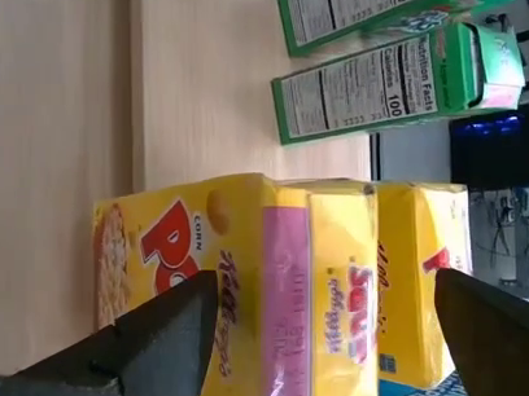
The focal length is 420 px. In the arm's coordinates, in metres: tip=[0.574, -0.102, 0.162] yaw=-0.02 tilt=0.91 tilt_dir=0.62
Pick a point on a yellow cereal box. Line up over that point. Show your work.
Yellow cereal box: at (239, 272)
Where the gripper would land: (334, 283)
Offset right in the image ≈ -0.021 m
Offset up in the image ≈ 0.004 m
Image right, in the arm's axes = (cos(yaw), sin(yaw)) = (cos(-0.02), sin(-0.02)) = (1.000, -0.020)
Image up, in the arm's axes = (-sin(yaw), cos(yaw)) = (0.020, 1.000)
Move = offset right × image right + offset up × image up = -0.021 × (1.000, -0.020) + 0.004 × (0.020, 1.000) = (-0.021, 0.004) m
New position = tip + move = (0.574, -0.102) + (-0.021, 0.004) = (0.553, -0.098) m
Length of the move = √((-0.021)² + 0.004²) = 0.021 m
Already lined up (within 0.02 m)? 0.021 ≥ 0.02, so no
